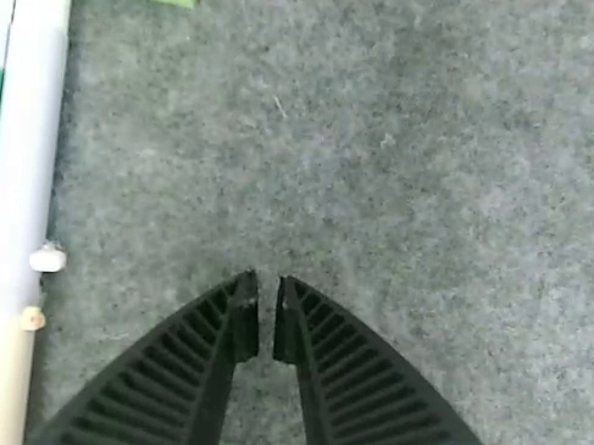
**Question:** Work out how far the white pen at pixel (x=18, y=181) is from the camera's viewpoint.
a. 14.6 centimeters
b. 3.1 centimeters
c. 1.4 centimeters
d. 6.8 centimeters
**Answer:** a.

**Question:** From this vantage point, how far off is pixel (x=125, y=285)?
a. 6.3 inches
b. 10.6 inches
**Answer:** a.

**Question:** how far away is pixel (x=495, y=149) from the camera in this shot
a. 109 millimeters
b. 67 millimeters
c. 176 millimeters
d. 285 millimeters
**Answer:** c.

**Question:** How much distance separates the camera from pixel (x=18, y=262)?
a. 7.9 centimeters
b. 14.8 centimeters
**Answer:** b.

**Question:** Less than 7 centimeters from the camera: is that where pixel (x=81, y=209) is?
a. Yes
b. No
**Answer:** b.

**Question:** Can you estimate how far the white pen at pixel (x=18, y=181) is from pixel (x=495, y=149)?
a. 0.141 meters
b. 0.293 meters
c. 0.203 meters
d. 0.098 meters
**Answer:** a.

